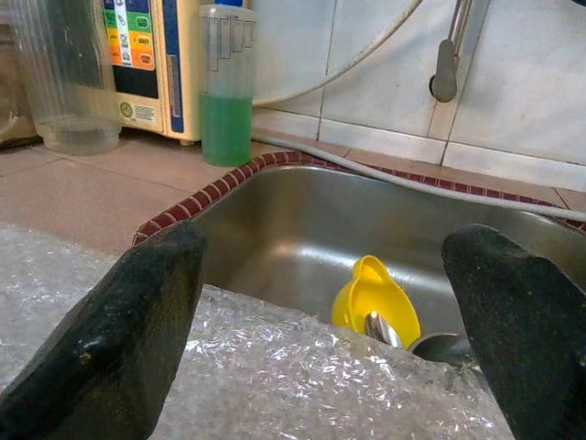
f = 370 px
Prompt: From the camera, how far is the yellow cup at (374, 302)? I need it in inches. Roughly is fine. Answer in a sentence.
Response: It's roughly 18 inches from the lens.

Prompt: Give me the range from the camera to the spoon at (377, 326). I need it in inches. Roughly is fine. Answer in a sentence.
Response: The camera is 16 inches from the spoon at (377, 326).

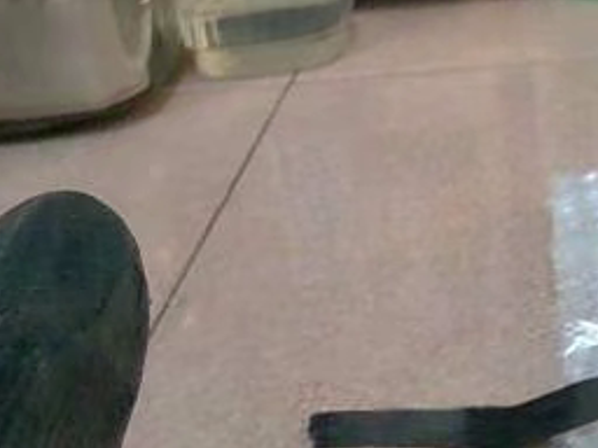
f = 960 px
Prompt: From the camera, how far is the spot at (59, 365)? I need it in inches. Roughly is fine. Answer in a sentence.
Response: It's roughly 3 inches from the lens.

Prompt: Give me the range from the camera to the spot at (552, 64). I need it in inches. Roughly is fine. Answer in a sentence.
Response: The camera is 16 inches from the spot at (552, 64).

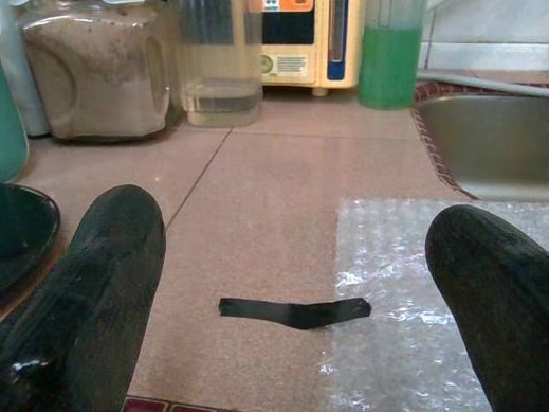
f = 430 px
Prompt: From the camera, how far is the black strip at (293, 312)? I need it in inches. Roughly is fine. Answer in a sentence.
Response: It's roughly 8 inches from the lens.

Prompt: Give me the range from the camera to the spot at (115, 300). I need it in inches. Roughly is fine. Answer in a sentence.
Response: The camera is 3 inches from the spot at (115, 300).

